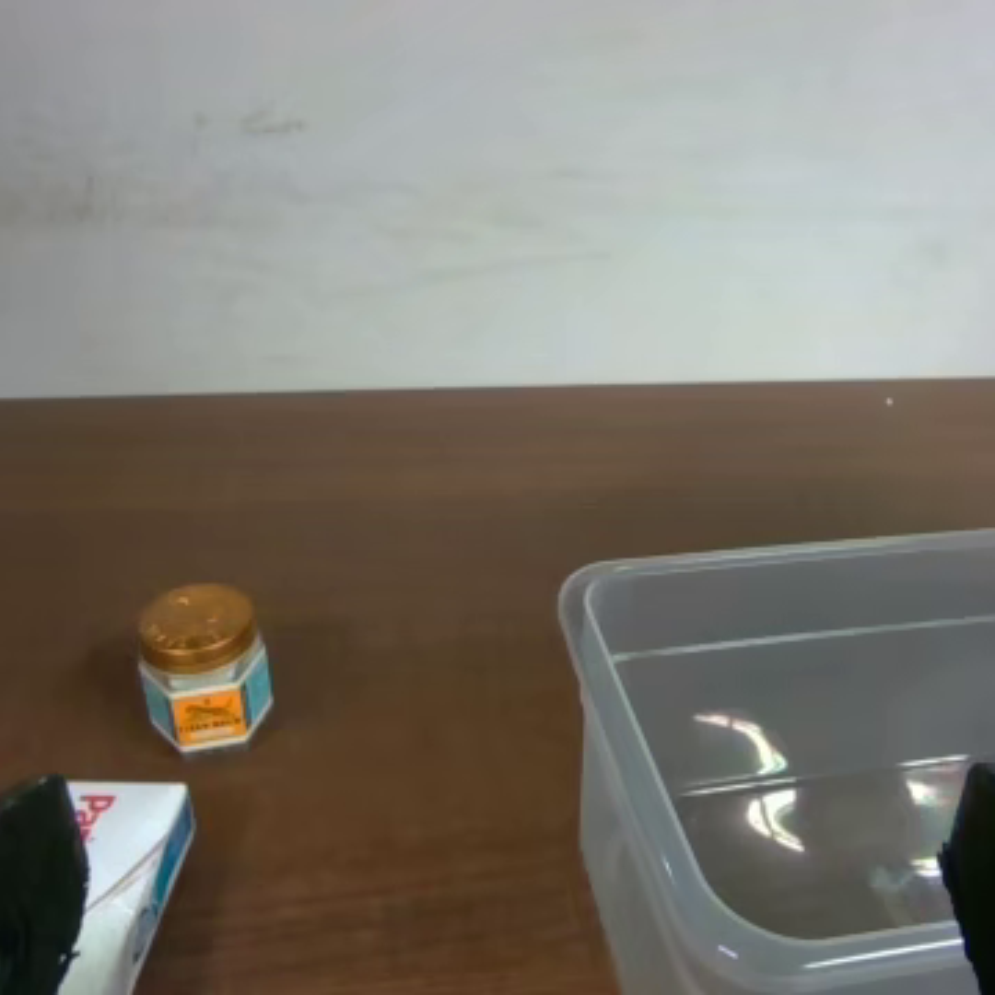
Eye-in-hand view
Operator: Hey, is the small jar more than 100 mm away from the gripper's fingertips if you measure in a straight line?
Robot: yes
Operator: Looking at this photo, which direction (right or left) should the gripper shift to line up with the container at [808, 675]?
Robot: right
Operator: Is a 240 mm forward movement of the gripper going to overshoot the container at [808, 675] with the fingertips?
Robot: yes
